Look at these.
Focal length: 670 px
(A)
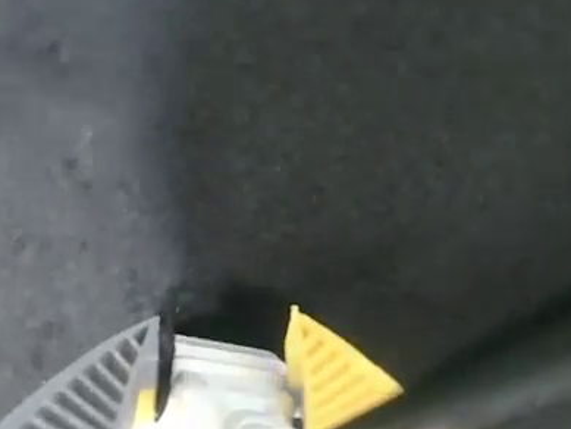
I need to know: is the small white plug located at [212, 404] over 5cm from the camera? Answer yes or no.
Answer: Yes
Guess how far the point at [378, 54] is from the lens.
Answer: 10.9cm
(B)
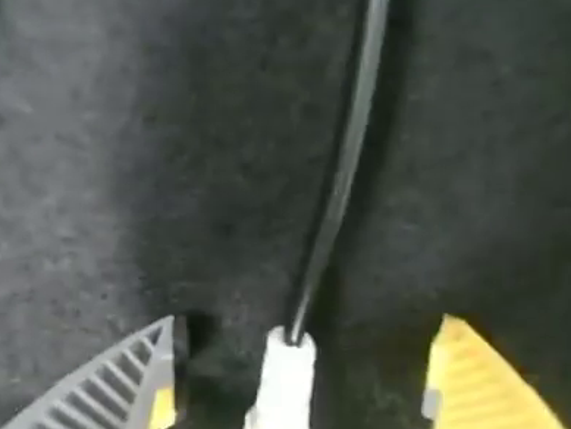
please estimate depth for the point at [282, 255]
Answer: 11.2cm
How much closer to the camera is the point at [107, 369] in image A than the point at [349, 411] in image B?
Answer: 2.4cm
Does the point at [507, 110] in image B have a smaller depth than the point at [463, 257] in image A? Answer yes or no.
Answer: Yes
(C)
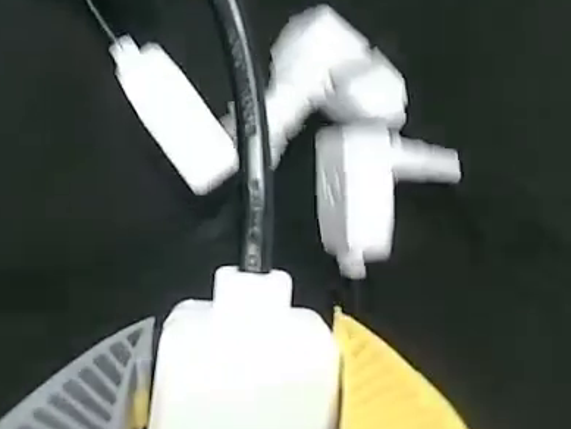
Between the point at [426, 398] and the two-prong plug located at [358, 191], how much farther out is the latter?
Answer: 17.1cm
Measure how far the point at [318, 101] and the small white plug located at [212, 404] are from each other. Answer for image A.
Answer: 5.4cm
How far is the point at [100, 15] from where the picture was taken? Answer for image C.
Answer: 25.1cm
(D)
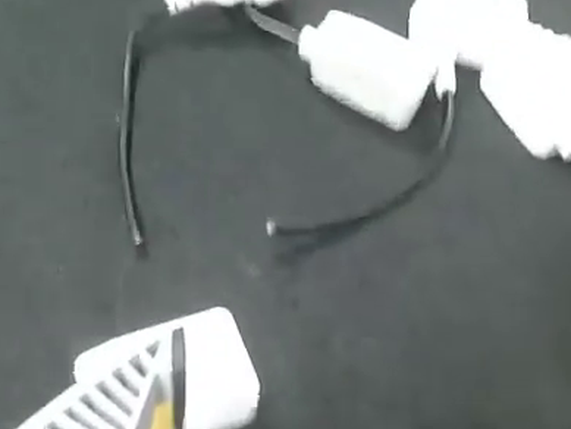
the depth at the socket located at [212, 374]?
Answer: 19.5cm
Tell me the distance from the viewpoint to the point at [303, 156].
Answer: 27.7cm
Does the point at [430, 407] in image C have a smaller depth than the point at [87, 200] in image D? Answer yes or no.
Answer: Yes
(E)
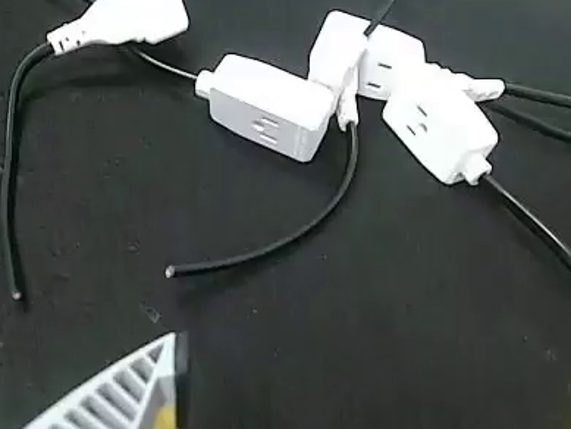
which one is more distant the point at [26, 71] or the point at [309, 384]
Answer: The point at [26, 71]
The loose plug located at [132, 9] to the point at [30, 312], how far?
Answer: 13.7cm
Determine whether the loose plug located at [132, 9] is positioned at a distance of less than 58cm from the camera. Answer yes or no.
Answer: Yes
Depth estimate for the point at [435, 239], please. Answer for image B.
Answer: 11.2cm
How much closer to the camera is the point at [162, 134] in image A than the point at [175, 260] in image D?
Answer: 11.9cm
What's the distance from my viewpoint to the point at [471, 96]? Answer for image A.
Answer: 11.4cm
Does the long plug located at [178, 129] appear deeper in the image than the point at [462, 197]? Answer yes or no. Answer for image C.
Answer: No
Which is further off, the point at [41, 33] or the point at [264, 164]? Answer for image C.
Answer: The point at [41, 33]
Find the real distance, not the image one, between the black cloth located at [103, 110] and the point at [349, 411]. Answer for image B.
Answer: 7.4cm
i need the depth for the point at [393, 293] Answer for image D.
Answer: 24.9cm
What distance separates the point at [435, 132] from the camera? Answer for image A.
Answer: 11.7cm
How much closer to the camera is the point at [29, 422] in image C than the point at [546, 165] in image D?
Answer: 21.6cm
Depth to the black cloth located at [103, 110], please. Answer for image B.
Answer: 9.7cm
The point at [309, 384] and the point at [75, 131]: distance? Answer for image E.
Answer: 13.3cm
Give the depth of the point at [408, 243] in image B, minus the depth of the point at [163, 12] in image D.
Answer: -19.5cm
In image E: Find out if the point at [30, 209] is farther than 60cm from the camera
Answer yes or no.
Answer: No
